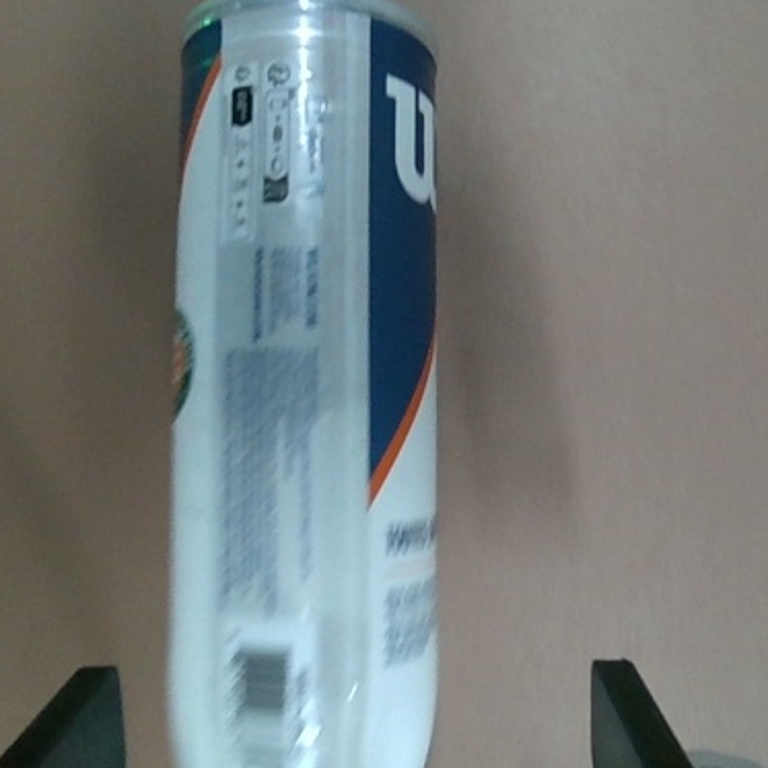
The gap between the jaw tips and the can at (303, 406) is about 0.057 metres.
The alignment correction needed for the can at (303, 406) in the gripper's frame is 0.011 metres to the left and 0.055 metres up.
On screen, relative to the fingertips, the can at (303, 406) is higher.
